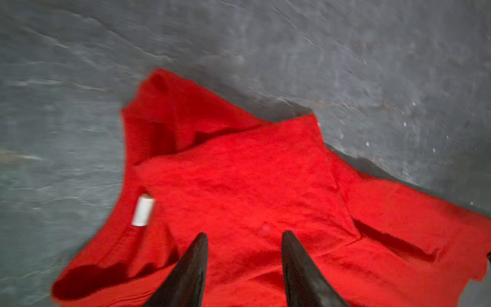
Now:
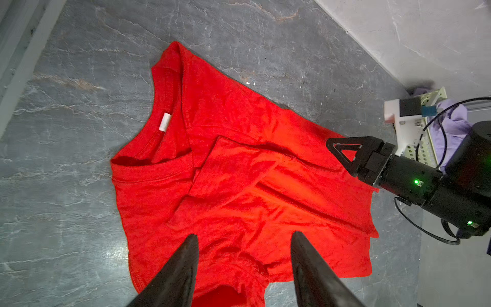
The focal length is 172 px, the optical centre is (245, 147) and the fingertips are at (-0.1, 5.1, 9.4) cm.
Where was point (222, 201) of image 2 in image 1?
out of view
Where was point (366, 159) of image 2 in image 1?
out of view
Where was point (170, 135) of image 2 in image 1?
[156, 230]
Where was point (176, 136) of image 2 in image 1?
[165, 231]
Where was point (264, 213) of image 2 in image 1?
out of view
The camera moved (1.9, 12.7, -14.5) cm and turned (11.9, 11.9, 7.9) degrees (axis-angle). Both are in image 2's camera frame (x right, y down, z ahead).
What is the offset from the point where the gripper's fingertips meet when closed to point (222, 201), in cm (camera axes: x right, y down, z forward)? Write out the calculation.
In image 1: out of view, so can't triangulate
Depth by eye ≈ 29.2 cm
Right of the camera ≈ -3.9 cm
Down from the camera ≈ 8.6 cm
Offset = (right, down, depth) - fingertips = (-3.9, 8.6, 29.2) - (-0.1, 5.1, 9.4) = (-3.8, 3.5, 19.8) cm
Would closing now pinch that exact spot? no
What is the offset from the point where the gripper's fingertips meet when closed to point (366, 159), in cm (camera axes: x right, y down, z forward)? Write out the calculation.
In image 1: out of view, so can't triangulate
Depth by eye ≈ 27.1 cm
Right of the camera = (x - centre x) * depth / focal length = (366 - 245) * 27.1 / 172 = 19.1 cm
Down from the camera = (y - centre y) * depth / focal length = (159 - 147) * 27.1 / 172 = 1.9 cm
Offset = (right, down, depth) - fingertips = (19.1, 1.9, 27.1) - (-0.1, 5.1, 9.4) = (19.2, -3.2, 17.7) cm
Would closing now pinch that exact spot? no
